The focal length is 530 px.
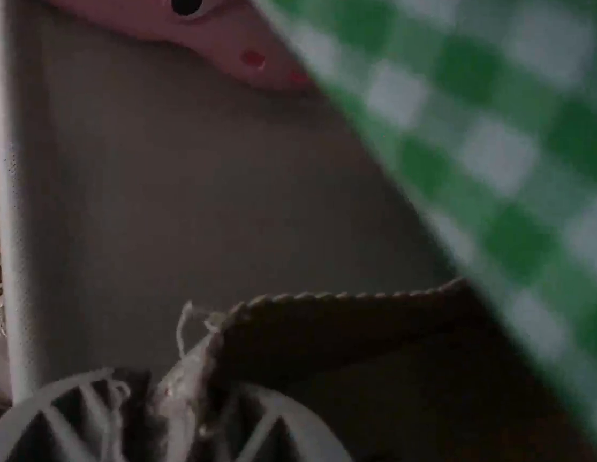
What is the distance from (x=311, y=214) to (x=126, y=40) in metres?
0.130

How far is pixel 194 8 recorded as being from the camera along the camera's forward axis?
0.832 ft

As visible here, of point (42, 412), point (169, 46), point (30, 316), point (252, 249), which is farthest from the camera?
point (169, 46)

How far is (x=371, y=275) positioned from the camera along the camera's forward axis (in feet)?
0.876

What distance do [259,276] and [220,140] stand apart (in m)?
0.074

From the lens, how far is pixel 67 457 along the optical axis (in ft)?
0.267

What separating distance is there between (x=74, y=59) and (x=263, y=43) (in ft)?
0.358

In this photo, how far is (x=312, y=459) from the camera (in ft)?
0.278

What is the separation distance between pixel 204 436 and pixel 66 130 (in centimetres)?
14.6

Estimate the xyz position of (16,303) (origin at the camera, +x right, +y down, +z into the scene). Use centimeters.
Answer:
(-8.2, 2.2, 14.0)

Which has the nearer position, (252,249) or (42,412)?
(42,412)

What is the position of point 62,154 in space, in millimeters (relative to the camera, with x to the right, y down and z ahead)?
(-87, -30, 183)

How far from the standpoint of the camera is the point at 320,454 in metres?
0.086

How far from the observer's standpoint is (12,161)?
0.544ft

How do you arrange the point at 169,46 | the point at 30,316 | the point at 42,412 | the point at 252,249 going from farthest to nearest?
the point at 169,46 → the point at 252,249 → the point at 30,316 → the point at 42,412

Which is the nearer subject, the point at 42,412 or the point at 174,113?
the point at 42,412

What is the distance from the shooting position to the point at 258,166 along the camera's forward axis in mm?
259

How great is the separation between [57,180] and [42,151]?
1.4cm

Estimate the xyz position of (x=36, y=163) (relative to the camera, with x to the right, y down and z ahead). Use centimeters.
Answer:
(-9.2, -2.5, 17.2)

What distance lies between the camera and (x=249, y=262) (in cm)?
21.8

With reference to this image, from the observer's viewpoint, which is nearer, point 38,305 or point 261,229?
point 38,305

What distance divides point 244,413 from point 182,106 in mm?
181

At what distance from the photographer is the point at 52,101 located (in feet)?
0.642
